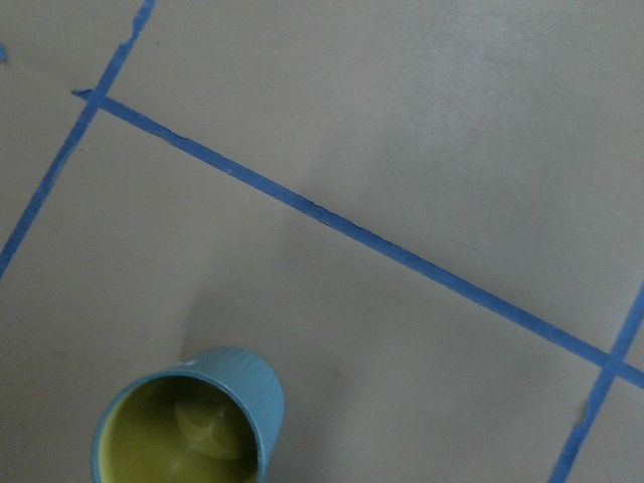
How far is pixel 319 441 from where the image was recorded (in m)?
0.309

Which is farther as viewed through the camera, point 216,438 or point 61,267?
point 61,267

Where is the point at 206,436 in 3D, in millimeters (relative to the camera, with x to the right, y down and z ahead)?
(-77, 129, 306)

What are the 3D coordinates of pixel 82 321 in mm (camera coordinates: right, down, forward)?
(-167, 57, 323)

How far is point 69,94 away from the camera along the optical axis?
337 mm

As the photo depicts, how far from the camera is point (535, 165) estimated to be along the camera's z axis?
0.318 meters

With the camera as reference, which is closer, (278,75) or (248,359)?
(248,359)

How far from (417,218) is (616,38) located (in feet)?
0.620

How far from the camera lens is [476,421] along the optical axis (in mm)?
306

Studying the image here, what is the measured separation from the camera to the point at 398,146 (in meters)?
0.324

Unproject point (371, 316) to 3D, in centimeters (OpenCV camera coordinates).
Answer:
(3.3, 5.2, 31.5)

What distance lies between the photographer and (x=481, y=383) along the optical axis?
308 mm

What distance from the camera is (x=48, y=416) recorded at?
1.044ft

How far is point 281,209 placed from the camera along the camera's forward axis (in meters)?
0.323

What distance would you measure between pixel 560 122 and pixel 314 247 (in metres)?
0.190

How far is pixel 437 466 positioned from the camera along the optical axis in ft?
1.000

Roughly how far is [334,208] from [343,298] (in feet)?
0.203

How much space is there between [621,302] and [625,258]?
30 mm

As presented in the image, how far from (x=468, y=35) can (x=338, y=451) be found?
0.300 metres

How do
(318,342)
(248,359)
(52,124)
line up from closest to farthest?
(248,359) < (318,342) < (52,124)

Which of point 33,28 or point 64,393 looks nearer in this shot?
point 64,393

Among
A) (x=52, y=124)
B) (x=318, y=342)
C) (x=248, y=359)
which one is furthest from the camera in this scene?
(x=52, y=124)

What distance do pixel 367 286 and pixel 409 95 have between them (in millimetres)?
137
